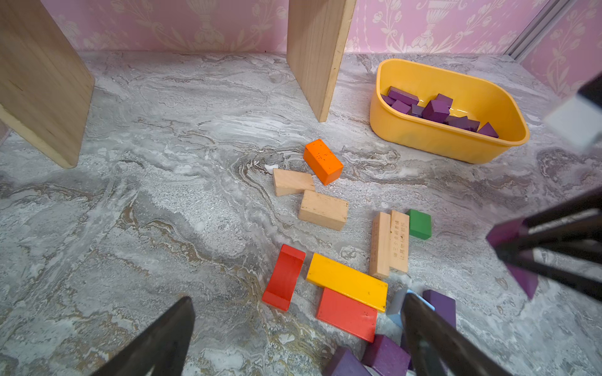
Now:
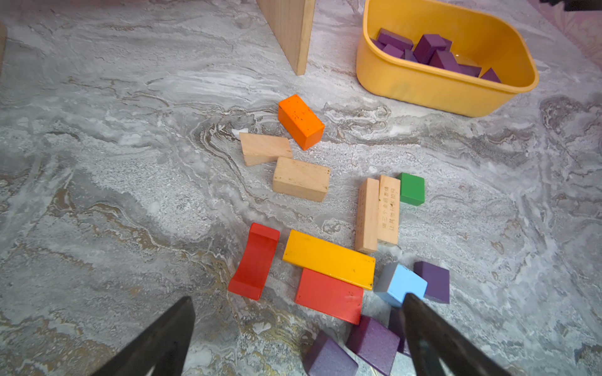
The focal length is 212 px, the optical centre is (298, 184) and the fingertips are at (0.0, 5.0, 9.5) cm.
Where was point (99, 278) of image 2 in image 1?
[153, 283]
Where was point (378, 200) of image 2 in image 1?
[389, 232]
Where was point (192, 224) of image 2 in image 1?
[230, 242]
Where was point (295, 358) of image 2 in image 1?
[315, 370]
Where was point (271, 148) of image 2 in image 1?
[298, 182]
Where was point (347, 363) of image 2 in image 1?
[363, 374]
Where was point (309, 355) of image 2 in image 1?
[328, 367]
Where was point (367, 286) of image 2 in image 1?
[380, 308]
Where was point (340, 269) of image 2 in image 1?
[356, 291]
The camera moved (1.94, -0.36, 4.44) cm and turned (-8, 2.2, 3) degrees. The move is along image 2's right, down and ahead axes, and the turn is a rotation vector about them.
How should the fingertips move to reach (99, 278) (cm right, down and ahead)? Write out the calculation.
Same point in image 1: (153, 283)
Lens distortion: small
Corrected for the turn = (153, 283) rotated by (8, -2.2, -3) degrees = (154, 258)
Disparity in x = 154 - 99 = 55 px
Pixels from centre = 154 - 298 = -144 px
Depth = (focal length * move right - pixels from centre * move ahead) / disparity = (212 * 1.94 - (-144) * 4.44) / 55 = (411.28 - (-639.36)) / 55 = 1050.64 / 55 = 19.1 cm
Right of the camera ≈ -18.0 cm
Down from the camera ≈ 8.0 cm
From the fingertips = (right, down, depth) - fingertips = (-18.0, 8.0, 19.1) - (0.0, 5.0, 9.5) = (-18.0, 3.0, 9.6) cm
Would closing now pinch that exact spot? no
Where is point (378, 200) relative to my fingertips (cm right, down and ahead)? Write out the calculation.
Same point in image 1: (389, 232)
Lens distortion: small
Corrected for the turn = (389, 232) rotated by (8, -2.2, -3) degrees = (379, 197)
Disparity in y = 197 - 200 = -3 px, too small to triangulate
Depth by eye ≈ 23.0 cm
Right of the camera = (x - centre x) * depth / focal length = (378 - 298) * 23.0 / 212 = 8.7 cm
Down from the camera = (y - centre y) * depth / focal length = (200 - 184) * 23.0 / 212 = 1.7 cm
From the fingertips = (right, down, depth) - fingertips = (8.7, 1.7, 23.0) - (0.0, 5.0, 9.5) = (8.7, -3.3, 13.5) cm
Would closing now pinch that exact spot? no
